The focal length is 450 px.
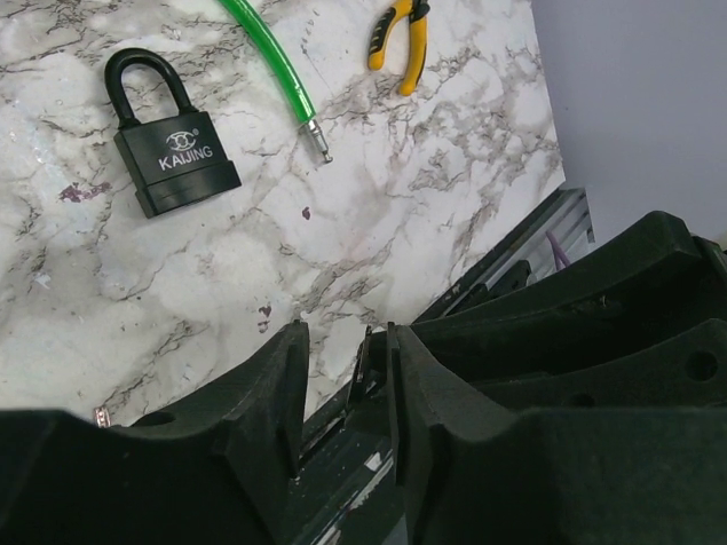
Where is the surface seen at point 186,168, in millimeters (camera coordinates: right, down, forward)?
(-99, -58, 251)

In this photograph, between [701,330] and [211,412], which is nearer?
[211,412]

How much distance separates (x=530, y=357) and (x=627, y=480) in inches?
5.97

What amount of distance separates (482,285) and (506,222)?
0.092 m

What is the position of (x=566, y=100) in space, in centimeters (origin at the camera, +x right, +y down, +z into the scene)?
(28.4, -24.2, 62.5)

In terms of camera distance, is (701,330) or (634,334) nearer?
(701,330)

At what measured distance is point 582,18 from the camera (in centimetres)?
56.6

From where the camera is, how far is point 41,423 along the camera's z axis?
0.035 meters

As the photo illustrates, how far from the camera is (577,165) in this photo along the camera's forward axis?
2.177 ft

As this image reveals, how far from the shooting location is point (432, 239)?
0.445 metres

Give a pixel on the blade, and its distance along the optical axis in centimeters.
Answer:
(363, 362), 17.8 centimeters

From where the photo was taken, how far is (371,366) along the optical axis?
0.179 m

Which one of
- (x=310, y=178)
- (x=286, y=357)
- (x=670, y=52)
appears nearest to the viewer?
(x=286, y=357)

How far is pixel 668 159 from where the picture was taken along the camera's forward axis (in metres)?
0.586

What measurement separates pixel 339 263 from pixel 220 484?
30.3cm

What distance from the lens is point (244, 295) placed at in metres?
0.307

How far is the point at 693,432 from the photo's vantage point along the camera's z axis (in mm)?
33

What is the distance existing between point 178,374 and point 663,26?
24.96 inches

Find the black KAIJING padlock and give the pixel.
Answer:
(175,159)
